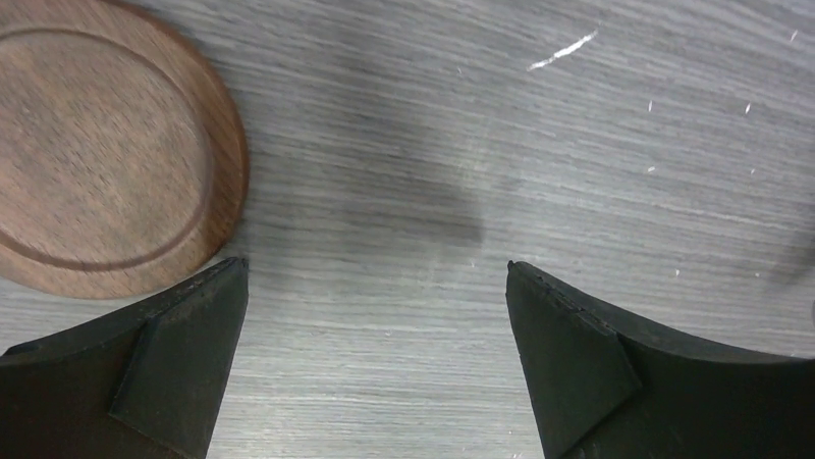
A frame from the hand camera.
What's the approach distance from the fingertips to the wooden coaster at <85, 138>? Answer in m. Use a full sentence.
The along-axis distance from the fingertips to the wooden coaster at <85, 138> works out to 0.016 metres.

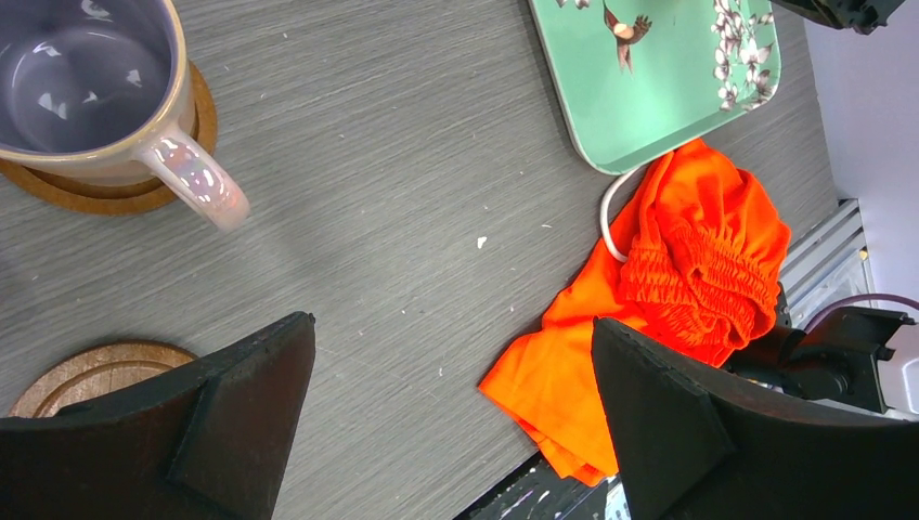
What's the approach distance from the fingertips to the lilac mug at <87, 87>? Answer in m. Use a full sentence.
The along-axis distance from the fingertips to the lilac mug at <87, 87> works out to 0.155 metres.

